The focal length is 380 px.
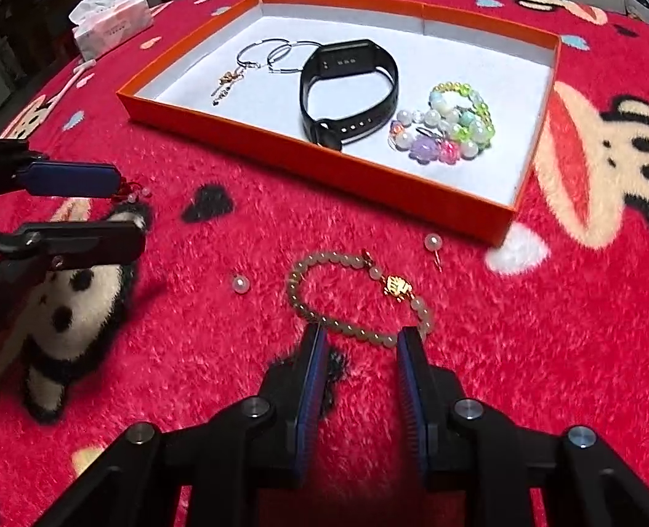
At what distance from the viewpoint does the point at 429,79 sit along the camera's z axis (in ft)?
0.773

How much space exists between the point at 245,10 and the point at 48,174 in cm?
27.9

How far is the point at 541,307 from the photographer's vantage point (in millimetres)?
143

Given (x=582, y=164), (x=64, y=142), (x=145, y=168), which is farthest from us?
(x=64, y=142)

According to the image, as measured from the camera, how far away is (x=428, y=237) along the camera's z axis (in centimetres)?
16.9

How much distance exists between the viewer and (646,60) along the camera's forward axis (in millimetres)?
220

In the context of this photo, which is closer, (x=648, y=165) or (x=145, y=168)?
(x=648, y=165)

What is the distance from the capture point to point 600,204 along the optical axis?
6.38 inches

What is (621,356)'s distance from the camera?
0.393 feet

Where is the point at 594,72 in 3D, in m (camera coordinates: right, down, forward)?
(0.216, -0.152, 0.218)

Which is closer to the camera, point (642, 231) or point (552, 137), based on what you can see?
point (642, 231)

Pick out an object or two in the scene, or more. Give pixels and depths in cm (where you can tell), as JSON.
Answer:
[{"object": "black wristband", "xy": [348, 92], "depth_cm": 24.0}, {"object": "gold bead bracelet", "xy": [358, 295]}, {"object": "coloured bead bracelet", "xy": [447, 127]}, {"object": "tissue pack", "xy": [112, 16], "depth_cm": 39.4}, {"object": "red monkey-print cloth", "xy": [635, 289], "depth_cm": 13.3}, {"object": "orange tray", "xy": [407, 187], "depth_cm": 16.1}]

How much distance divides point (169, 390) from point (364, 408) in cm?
8.4

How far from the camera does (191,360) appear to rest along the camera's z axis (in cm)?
15.8

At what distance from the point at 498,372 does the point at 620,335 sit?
0.061 meters

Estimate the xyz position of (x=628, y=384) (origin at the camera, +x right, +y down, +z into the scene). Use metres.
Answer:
(0.122, 0.053, 0.112)

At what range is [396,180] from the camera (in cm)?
16.2

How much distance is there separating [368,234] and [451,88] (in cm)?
12.8
